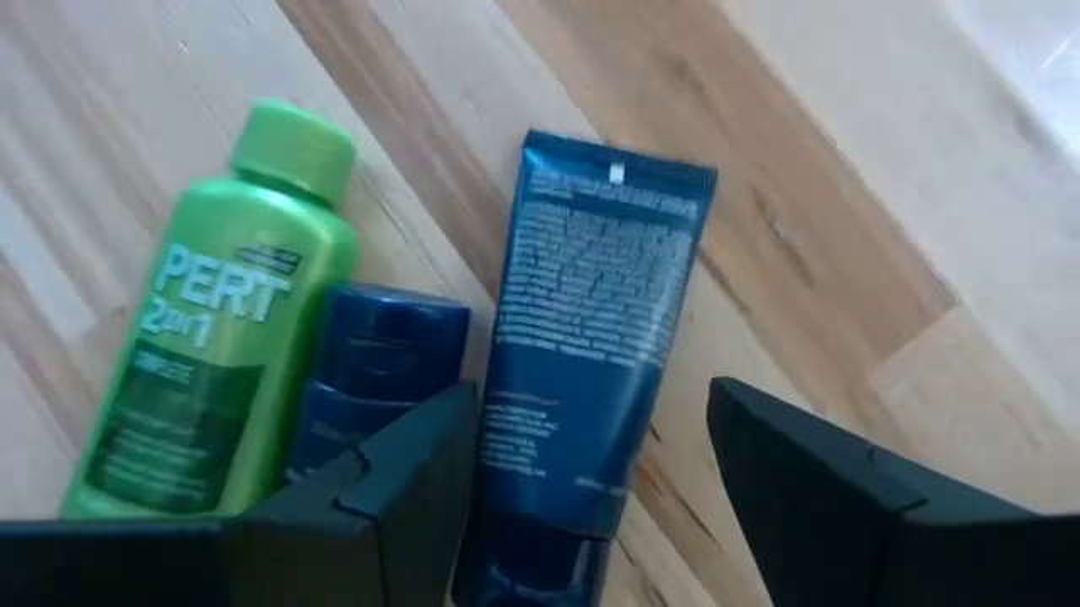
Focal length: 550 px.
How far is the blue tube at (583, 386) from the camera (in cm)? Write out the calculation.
Actual span ≈ 3.4 cm
Endpoints: (488, 366), (654, 402)
Span in pixels = √((654 − 488)² + (402 − 366)²) = 170 px
Depth = focal length × actual span / span in pixels = 550 × 3.4 / 170 = 11.0 cm
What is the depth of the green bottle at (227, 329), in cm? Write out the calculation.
Actual span ≈ 3.3 cm
Endpoints: (142, 297), (306, 359)
Span in pixels = √((306 − 142)² + (359 − 297)²) = 175 px
Depth = focal length × actual span / span in pixels = 550 × 3.3 / 175 = 10.4 cm
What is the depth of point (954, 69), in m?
0.130
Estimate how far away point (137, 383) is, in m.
0.100
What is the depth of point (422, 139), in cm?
13.0
